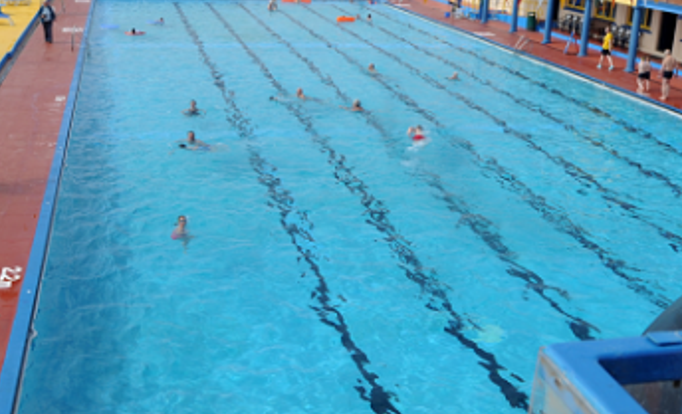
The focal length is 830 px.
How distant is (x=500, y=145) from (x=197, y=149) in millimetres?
6004

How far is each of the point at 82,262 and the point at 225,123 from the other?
23.1 feet

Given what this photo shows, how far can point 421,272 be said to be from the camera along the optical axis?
10.9 m

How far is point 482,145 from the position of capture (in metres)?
16.5

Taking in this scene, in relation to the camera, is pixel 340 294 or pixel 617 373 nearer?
pixel 617 373

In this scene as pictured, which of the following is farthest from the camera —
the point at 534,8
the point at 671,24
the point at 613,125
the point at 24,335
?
the point at 534,8

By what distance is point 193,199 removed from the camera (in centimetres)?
1308

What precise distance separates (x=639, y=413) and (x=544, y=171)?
13.6 metres

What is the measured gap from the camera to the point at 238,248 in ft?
37.4

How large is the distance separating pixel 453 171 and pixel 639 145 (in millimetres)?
4526

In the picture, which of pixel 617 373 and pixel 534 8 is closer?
pixel 617 373

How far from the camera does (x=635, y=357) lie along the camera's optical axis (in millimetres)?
2294

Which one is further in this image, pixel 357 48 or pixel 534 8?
pixel 534 8

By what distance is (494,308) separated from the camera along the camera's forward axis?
10158mm

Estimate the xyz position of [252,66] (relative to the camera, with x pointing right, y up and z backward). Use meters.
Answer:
(-2.45, 3.90, -22.70)

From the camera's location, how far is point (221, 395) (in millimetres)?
8095

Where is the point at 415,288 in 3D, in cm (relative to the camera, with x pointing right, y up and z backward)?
(93, -102, -1052)

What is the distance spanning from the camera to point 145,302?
976 centimetres

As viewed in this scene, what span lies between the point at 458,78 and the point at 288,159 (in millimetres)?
8630

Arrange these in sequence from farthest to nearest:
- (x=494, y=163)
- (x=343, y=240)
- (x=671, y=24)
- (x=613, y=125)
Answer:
(x=671, y=24) → (x=613, y=125) → (x=494, y=163) → (x=343, y=240)

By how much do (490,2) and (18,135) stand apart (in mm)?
25591

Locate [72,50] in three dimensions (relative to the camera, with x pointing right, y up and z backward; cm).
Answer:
(-782, 456, -2362)

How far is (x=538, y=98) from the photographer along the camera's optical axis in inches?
814
